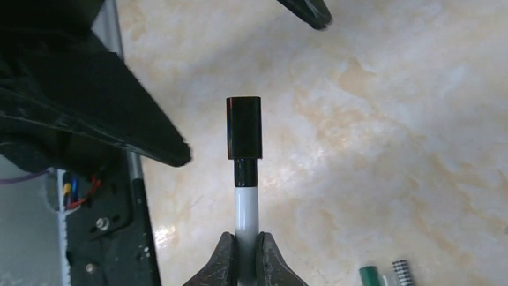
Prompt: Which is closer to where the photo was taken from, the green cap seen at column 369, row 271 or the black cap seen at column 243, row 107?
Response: black cap

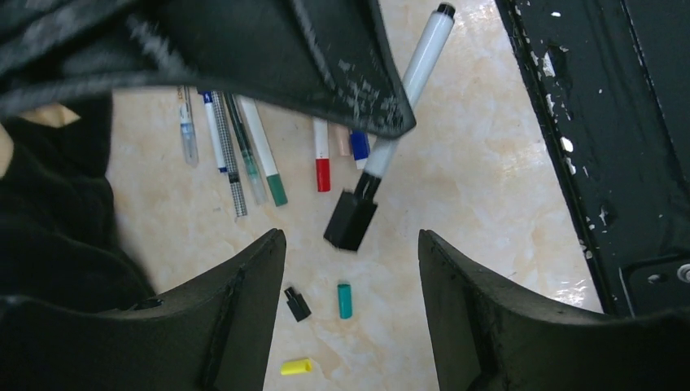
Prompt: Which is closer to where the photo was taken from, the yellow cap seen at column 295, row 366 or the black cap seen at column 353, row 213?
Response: black cap

